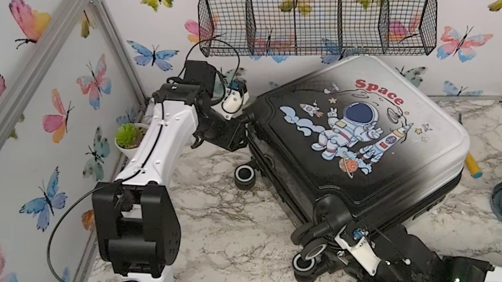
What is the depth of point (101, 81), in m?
1.065
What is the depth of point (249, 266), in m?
0.897
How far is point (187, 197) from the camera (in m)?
1.015
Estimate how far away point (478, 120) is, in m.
1.186
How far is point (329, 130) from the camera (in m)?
0.852
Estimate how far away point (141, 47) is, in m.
1.125
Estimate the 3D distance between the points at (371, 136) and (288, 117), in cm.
18.6
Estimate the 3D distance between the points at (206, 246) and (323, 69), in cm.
51.5
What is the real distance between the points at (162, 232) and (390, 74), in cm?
66.3
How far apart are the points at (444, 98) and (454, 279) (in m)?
0.799
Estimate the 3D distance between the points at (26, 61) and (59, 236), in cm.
46.2
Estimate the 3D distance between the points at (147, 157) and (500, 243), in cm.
81.2
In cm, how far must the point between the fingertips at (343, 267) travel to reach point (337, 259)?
2.2
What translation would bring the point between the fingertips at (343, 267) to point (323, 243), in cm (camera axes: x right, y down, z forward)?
-4.1, -6.2, -5.5
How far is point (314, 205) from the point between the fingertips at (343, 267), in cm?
14.3
